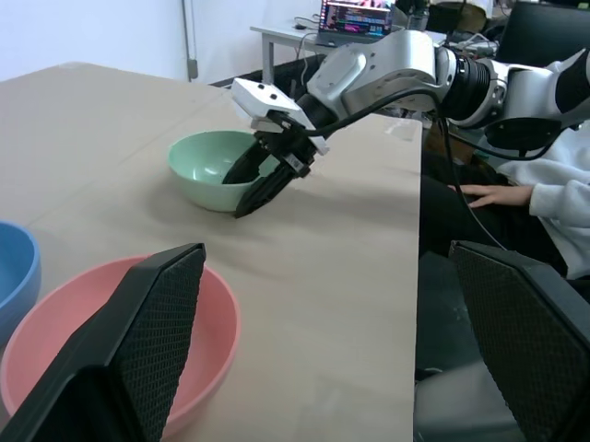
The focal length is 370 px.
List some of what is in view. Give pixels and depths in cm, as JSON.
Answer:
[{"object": "bowl", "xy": [207, 171], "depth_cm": 45.6}]

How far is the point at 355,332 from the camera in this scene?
0.965ft

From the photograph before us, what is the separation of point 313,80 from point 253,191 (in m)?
0.13

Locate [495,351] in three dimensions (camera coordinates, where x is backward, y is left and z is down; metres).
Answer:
(-0.082, -0.046, 0.030)

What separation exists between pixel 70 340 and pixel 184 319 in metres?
0.03

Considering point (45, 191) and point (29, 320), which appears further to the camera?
point (45, 191)

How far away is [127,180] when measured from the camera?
0.45m

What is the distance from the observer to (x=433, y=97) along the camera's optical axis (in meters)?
0.34

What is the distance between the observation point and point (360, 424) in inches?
9.40

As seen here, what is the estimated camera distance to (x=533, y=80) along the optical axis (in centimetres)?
34.2

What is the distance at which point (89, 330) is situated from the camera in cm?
6.0

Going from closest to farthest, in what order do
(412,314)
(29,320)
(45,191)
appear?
(29,320)
(412,314)
(45,191)

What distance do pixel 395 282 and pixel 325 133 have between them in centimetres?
15.2

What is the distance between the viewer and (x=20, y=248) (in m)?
0.29

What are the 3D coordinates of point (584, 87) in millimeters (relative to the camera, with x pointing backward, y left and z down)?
(-309, -250, -117)

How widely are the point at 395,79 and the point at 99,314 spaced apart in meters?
0.33

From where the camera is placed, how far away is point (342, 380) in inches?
10.29

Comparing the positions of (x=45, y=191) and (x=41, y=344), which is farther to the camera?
(x=45, y=191)
